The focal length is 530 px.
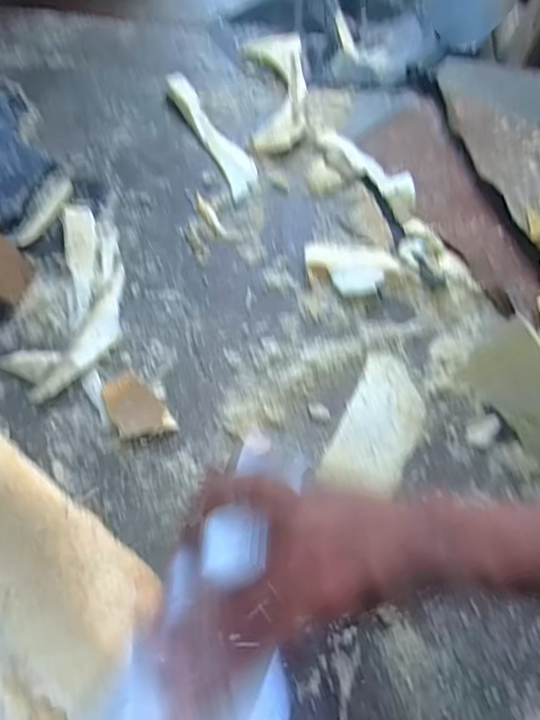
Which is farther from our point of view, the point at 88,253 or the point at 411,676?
the point at 88,253

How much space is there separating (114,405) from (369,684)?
0.362 m

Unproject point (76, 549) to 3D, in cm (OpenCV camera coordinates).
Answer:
(-10.2, 9.9, 28.0)

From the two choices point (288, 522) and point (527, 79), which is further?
point (527, 79)

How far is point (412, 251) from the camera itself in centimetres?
66.0

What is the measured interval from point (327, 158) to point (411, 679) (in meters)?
0.608

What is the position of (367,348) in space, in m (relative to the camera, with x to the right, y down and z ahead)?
(0.112, -0.013, 0.616)

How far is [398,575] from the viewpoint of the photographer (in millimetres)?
285

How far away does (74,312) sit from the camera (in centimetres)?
61.5

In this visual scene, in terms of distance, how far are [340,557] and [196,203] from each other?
53.0 centimetres

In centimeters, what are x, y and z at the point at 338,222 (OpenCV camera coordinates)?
(8.8, -17.7, 68.7)

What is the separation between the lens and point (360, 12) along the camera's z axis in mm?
827

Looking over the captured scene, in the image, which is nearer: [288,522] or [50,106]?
[288,522]

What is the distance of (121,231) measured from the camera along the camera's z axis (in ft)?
2.190

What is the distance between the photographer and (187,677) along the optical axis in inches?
10.01

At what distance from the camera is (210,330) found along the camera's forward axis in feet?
2.035

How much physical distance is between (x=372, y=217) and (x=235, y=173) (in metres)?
0.190

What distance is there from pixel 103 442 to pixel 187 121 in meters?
0.454

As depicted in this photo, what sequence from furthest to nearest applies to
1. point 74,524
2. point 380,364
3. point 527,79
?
point 527,79, point 380,364, point 74,524

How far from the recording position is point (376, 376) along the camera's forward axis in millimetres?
598

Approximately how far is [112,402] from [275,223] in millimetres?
304

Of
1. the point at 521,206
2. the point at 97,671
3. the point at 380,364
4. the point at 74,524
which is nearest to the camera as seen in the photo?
the point at 97,671

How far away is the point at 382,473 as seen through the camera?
55.4 cm
